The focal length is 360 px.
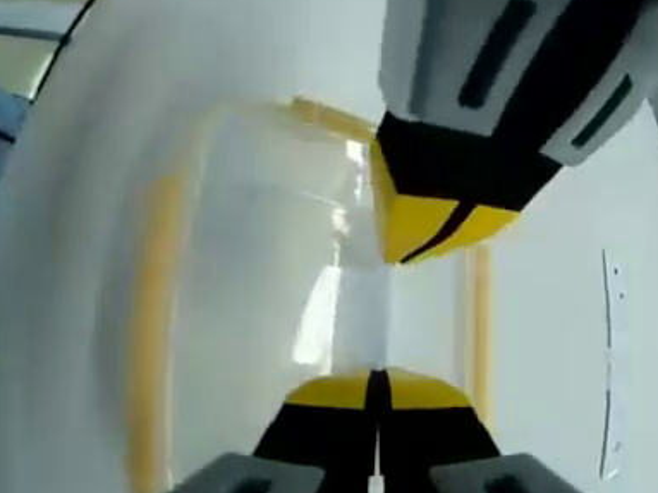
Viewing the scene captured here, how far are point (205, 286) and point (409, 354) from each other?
0.13 m

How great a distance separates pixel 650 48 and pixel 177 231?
21.7 cm

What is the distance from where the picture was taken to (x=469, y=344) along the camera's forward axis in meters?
0.24

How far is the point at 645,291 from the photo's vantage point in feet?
1.30

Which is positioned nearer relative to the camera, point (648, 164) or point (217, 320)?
point (217, 320)

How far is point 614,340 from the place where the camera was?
1.077 feet

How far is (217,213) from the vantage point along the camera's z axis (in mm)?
199

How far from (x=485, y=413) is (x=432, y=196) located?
0.21m

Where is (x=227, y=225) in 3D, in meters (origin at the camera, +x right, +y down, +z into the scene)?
(-0.058, -0.011, 0.199)

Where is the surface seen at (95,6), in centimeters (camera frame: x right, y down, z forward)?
(-18.7, -17.3, 18.6)

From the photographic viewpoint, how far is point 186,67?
0.682ft

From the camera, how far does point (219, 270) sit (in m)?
0.19

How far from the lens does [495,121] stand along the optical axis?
75 mm

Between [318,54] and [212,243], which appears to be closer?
[212,243]

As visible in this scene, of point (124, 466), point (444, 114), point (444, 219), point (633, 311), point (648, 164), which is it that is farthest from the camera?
point (648, 164)

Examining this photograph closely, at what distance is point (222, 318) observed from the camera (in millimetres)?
187

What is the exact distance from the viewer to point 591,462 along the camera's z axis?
27.2cm

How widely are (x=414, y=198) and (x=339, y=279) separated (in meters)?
0.13

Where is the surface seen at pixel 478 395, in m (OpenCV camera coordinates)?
(0.106, 0.113, 0.234)

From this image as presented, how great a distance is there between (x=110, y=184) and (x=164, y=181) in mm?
33

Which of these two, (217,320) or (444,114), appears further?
(217,320)

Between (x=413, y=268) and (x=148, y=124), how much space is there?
19.5 centimetres

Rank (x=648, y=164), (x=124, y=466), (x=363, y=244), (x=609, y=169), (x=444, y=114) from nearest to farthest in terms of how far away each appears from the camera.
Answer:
(x=444, y=114), (x=124, y=466), (x=363, y=244), (x=609, y=169), (x=648, y=164)
